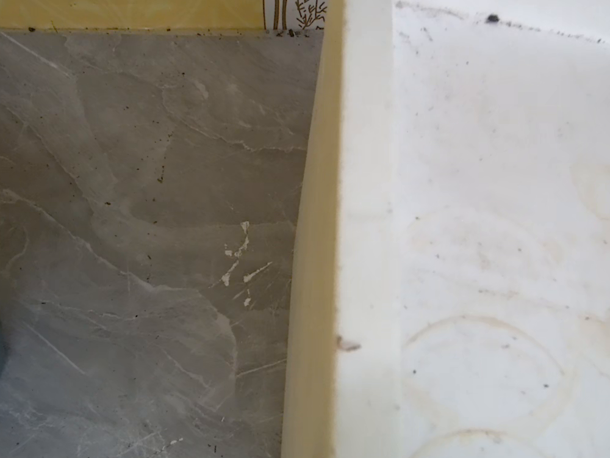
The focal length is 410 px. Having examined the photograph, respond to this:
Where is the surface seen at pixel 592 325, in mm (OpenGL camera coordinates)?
(94, -30, -124)

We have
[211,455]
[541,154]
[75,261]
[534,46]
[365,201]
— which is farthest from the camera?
[75,261]

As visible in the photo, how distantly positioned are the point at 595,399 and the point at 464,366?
4.4 centimetres

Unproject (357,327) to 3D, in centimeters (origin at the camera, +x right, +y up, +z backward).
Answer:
(1.1, -1.9, -8.4)

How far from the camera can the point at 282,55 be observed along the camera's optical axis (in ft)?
1.542

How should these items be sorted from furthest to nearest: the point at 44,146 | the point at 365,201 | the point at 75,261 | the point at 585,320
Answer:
the point at 44,146
the point at 75,261
the point at 585,320
the point at 365,201

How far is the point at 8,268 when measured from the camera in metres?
0.341

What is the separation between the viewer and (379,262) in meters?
0.090

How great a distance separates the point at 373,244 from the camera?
92 millimetres

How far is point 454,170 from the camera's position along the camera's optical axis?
138 millimetres

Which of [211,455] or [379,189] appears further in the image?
[211,455]

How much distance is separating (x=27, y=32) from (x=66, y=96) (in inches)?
3.25

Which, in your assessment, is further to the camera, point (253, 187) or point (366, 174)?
point (253, 187)

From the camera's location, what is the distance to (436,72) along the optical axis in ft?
0.502

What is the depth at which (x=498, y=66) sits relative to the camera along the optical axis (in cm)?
16.1

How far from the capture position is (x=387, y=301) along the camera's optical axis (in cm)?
8.7

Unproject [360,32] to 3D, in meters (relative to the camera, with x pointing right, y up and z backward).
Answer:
(0.016, 0.049, -0.115)

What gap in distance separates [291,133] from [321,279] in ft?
1.127

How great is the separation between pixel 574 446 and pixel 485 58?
0.436 ft

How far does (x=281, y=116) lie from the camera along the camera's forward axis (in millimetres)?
435

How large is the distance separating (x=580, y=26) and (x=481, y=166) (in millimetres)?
91

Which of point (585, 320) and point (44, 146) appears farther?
point (44, 146)

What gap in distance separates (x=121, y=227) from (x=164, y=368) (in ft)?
0.392
